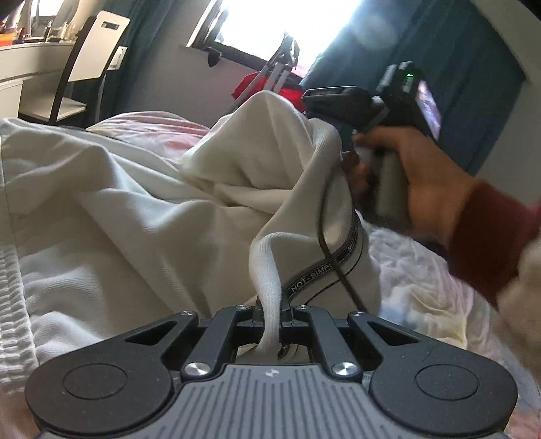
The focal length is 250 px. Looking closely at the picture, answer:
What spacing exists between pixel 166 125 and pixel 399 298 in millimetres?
583

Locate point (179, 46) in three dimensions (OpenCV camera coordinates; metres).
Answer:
(-0.662, -1.333, 1.297)

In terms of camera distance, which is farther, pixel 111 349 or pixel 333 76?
pixel 333 76

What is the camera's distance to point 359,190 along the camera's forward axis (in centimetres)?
22.2

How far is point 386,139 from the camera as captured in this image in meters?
0.218

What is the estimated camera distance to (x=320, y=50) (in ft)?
4.175

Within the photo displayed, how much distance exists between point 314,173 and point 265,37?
5.744 ft

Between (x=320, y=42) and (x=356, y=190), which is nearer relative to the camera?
(x=356, y=190)

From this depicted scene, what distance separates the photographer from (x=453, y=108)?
1.272 metres

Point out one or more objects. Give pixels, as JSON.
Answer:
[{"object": "cream garment", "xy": [135, 216]}, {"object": "white chair", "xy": [90, 61]}, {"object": "bed", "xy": [433, 297]}]

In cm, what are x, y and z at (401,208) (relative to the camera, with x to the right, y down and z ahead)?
(11.5, -2.5, 20.3)

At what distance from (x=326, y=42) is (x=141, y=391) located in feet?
5.810

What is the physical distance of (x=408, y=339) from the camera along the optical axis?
0.243ft

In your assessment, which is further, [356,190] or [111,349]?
[356,190]

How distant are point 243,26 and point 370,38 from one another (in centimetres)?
86.3

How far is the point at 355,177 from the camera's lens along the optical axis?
0.222 m

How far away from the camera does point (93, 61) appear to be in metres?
0.761

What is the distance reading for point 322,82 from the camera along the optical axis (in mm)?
1295
